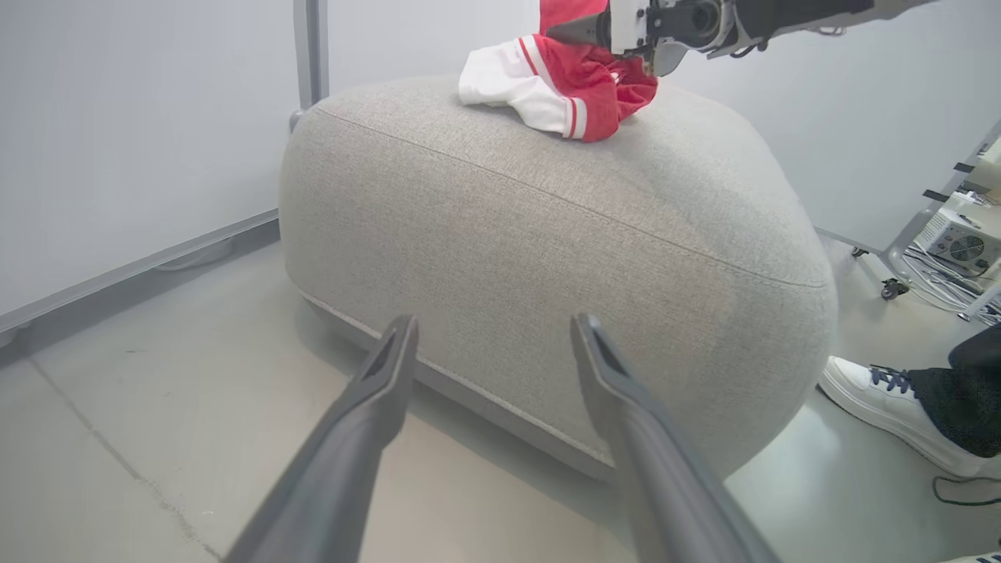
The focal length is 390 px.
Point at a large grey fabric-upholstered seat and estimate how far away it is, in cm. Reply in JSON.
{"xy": [547, 258], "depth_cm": 30.1}
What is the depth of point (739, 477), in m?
0.510
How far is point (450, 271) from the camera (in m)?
0.342
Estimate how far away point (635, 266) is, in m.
0.281
